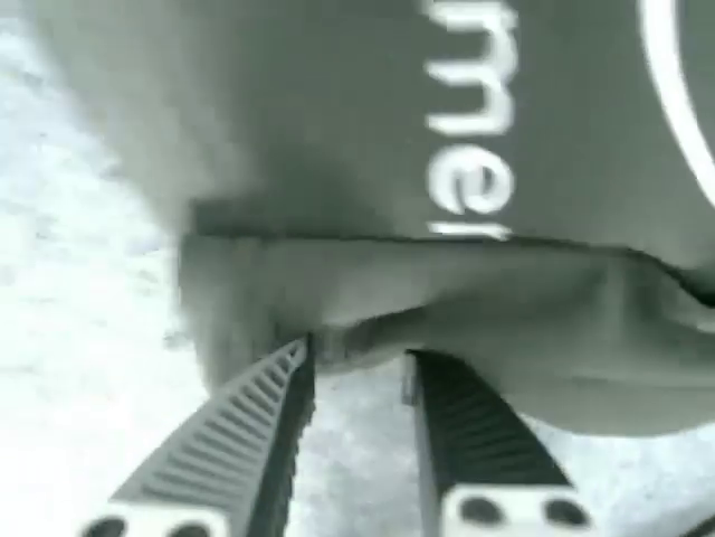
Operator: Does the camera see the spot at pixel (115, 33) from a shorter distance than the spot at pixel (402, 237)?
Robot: yep
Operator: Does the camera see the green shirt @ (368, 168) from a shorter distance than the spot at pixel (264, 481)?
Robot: nope
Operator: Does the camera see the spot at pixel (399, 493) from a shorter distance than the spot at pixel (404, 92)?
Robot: nope
